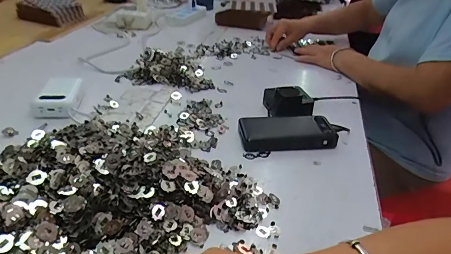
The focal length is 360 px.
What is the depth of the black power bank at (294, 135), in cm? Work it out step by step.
Edge pixels: (240, 136), (337, 133)
True span: about 16.1 cm
Span in the image = sqrt((337 - 240)^2 + (136 - 133)^2) = 97 px
Depth = focal length * true span / span in the image = 360 * 16.1 / 97 = 59.8 cm
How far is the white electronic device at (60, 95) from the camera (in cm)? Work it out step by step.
Edge pixels: (33, 98), (82, 98)
True span: about 8.9 cm
Span in the image = 82 - 33 = 49 px
Depth = focal length * true span / span in the image = 360 * 8.9 / 49 = 65.4 cm
